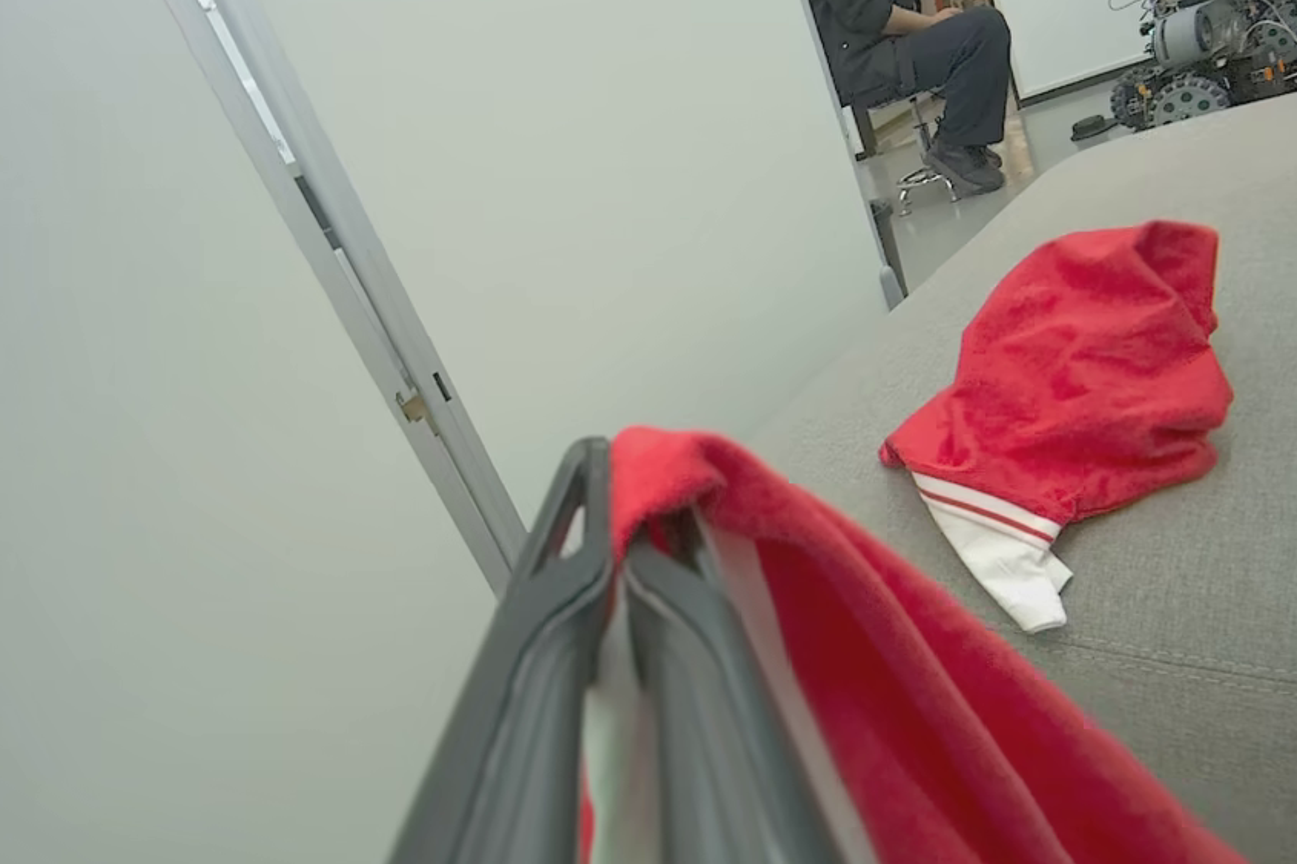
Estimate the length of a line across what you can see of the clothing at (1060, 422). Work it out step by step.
Physical size ≈ 22.7 cm
Endpoints: (949, 539), (1217, 258)
Size in the image = √((1217 − 949)² + (539 − 258)²) = 388 px
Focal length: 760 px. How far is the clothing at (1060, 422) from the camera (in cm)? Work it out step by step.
Depth = focal length × physical size ÷ size in the image = 760 × 22.7 ÷ 388 = 44.5 cm
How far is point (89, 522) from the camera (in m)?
0.625
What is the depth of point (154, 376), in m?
0.663
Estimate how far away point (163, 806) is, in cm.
64.7
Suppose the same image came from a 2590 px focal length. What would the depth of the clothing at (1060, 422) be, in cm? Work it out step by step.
Depth = focal length × physical size ÷ size in the image = 2590 × 22.7 ÷ 388 = 151.5 cm
